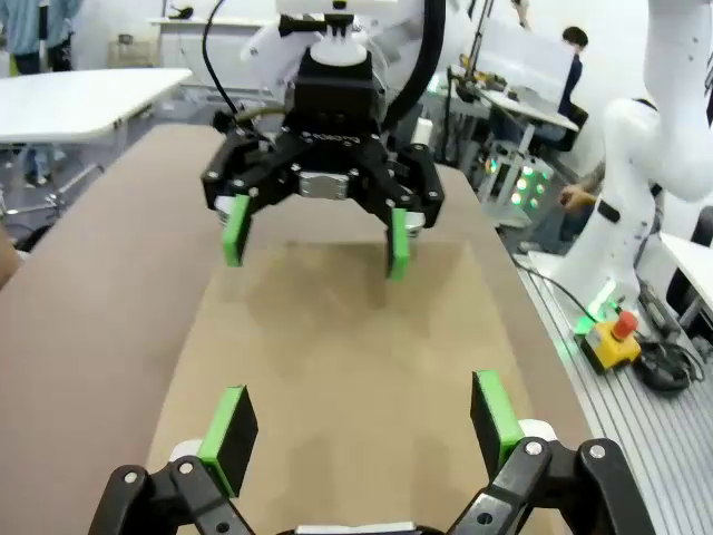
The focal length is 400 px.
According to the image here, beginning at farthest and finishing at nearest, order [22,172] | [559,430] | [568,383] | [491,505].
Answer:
[22,172]
[568,383]
[559,430]
[491,505]

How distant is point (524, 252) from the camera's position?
87.5cm

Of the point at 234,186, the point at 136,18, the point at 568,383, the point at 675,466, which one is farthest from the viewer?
the point at 136,18

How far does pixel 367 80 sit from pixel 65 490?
0.349 m

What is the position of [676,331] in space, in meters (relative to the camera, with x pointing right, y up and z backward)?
(0.678, -0.122, -0.662)

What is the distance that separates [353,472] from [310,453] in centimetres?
2.2

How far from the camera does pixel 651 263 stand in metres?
1.923

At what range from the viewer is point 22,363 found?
250 mm

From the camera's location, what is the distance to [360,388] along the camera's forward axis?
210mm

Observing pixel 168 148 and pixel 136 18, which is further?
pixel 136 18

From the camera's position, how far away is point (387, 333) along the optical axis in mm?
240

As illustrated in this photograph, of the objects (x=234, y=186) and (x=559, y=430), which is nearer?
(x=234, y=186)

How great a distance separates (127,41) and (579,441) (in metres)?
4.125

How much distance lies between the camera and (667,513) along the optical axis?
0.375 m

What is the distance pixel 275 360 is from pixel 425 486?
105mm

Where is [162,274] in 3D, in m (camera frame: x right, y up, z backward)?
(-0.196, -0.001, -0.373)

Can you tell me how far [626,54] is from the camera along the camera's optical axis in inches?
89.14

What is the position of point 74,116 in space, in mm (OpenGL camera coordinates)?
(-601, 334, -662)

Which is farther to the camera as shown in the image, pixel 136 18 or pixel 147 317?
pixel 136 18

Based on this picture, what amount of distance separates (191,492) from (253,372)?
12.3 centimetres

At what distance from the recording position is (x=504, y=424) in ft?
0.354

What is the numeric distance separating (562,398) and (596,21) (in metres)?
3.662

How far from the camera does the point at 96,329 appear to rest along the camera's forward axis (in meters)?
0.302
